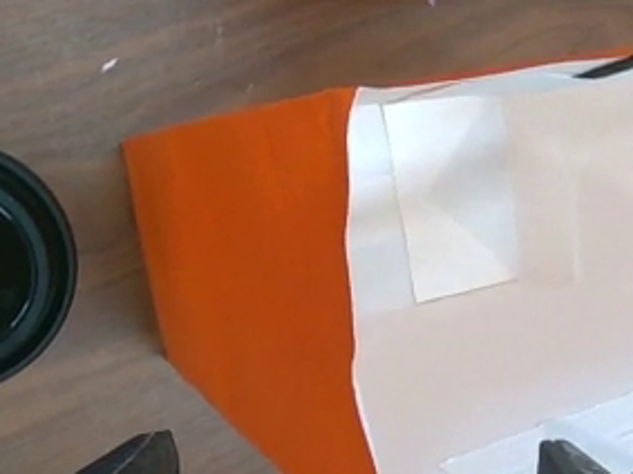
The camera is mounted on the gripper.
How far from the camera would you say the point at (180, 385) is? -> approx. 437 mm
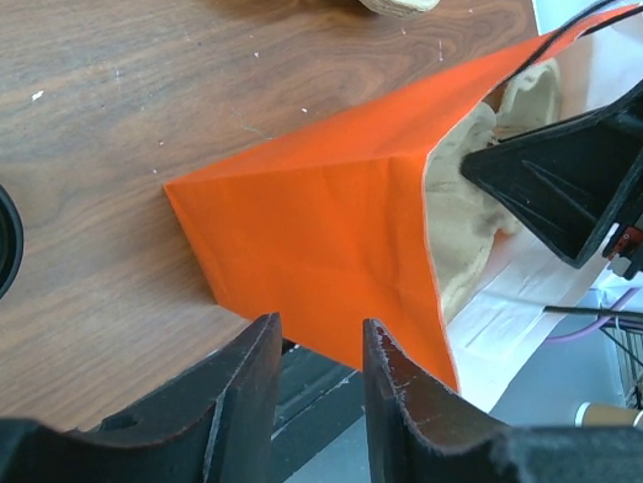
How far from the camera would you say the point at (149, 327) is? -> approx. 378 mm
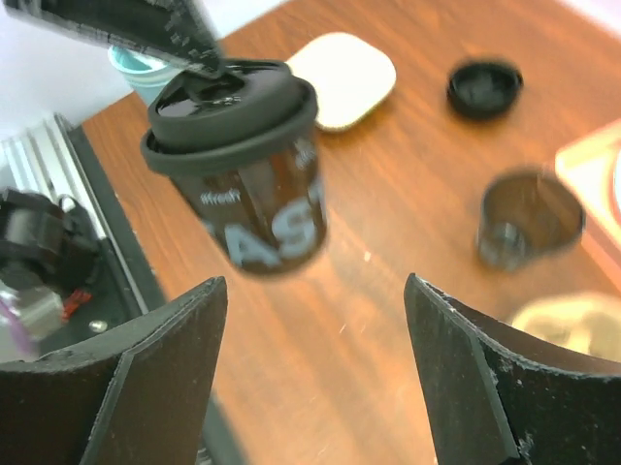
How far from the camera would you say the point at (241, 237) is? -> approx. 185 mm
